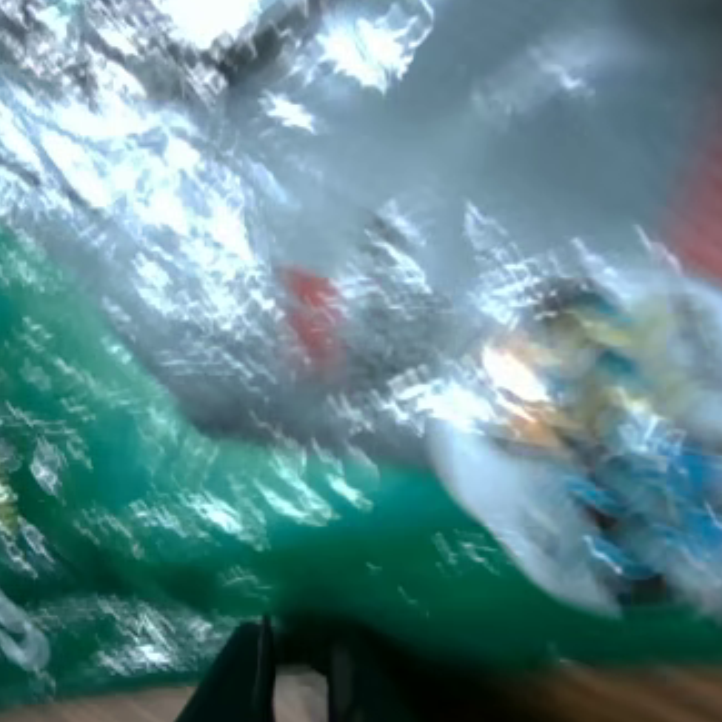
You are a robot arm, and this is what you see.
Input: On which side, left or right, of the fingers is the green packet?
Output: left
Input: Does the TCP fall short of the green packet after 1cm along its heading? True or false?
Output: true
